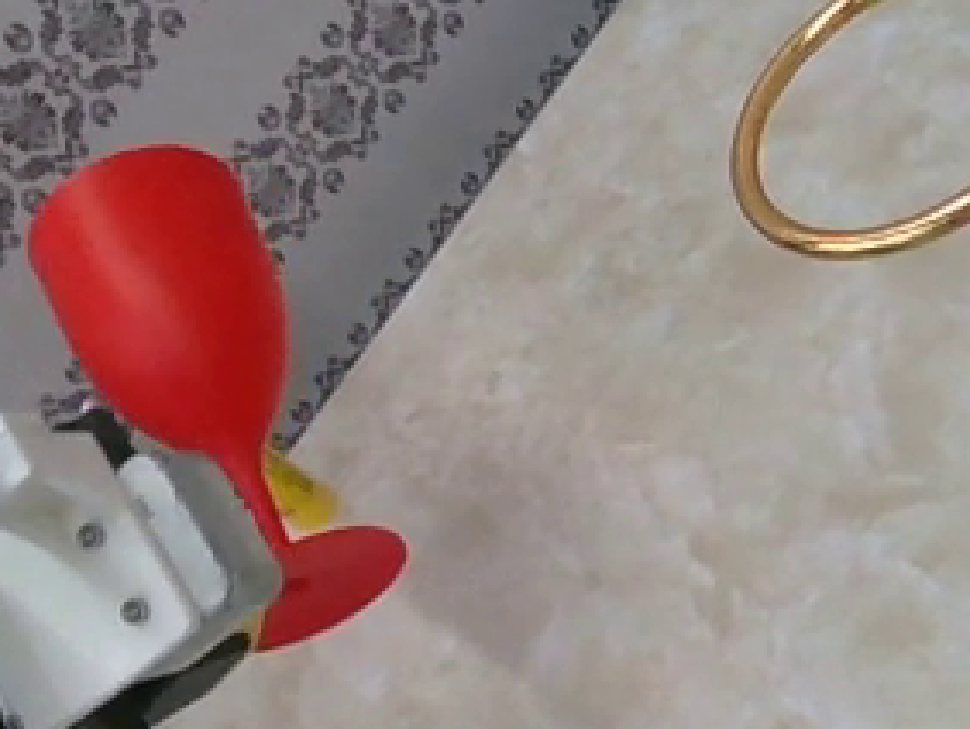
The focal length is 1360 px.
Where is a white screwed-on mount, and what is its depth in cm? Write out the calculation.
Position in the image: (87, 579)
Edges: (11, 413), (157, 674)
Size in the image = sqrt((157 - 11)^2 + (674 - 413)^2) = 299 px
Actual size ≈ 6.6 cm
Distance = focal length * actual size / size in the image = 1360 * 6.6 / 299 = 30.0 cm
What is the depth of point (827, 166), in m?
0.620
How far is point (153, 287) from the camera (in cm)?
45.6
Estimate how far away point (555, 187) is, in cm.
73.9
